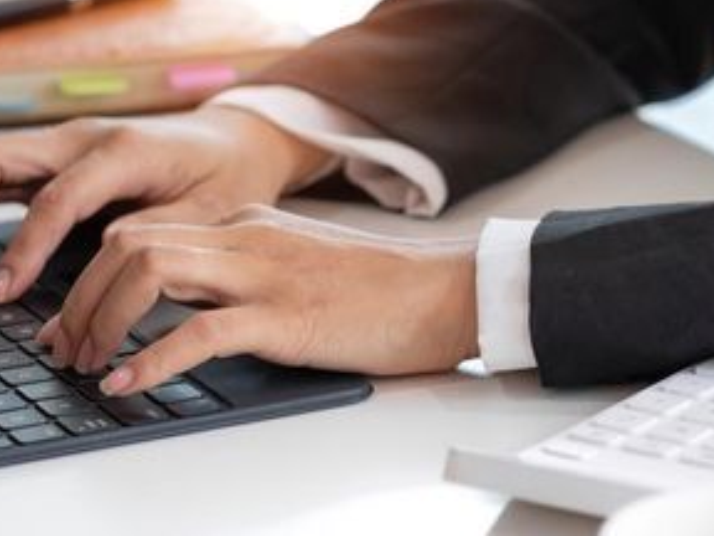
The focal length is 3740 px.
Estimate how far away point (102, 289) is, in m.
1.312
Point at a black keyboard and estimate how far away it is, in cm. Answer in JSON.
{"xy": [8, 363], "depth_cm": 132.3}
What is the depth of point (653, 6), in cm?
173.1
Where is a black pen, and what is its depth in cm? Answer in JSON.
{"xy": [43, 3], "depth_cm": 177.4}
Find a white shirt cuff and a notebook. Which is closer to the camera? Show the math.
White shirt cuff: pixel (350, 147), depth ≈ 154.5 cm
Notebook: pixel (58, 60), depth ≈ 170.5 cm
Depths: 154.5 < 170.5
Closer to the camera: white shirt cuff
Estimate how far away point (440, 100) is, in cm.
160.2
